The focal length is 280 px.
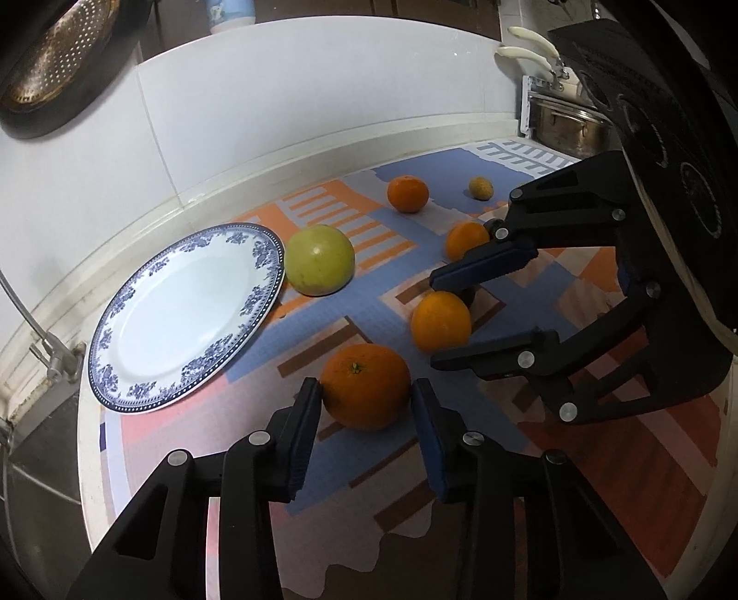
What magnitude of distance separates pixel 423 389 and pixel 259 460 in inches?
2.62

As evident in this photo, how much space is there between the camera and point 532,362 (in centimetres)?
9.4

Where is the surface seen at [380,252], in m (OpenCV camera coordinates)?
(0.012, -0.049, 0.224)

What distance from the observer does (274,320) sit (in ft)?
0.613

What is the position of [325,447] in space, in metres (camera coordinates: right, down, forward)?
(-0.019, 0.064, 0.124)

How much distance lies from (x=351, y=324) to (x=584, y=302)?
0.171 meters

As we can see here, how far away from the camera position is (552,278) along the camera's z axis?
183 millimetres

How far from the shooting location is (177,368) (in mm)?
159

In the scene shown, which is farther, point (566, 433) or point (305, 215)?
point (305, 215)

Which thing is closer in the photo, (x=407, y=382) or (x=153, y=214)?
(x=407, y=382)

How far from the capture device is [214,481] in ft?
0.199

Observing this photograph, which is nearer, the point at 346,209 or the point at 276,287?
the point at 276,287

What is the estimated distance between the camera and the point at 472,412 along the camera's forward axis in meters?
0.127

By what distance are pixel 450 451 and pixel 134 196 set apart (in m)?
0.379

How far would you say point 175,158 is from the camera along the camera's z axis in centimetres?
23.7

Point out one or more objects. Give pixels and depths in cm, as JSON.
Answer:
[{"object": "mat", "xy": [378, 314], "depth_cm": 17.9}]

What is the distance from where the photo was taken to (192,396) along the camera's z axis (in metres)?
0.150

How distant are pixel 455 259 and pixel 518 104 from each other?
63.9 cm
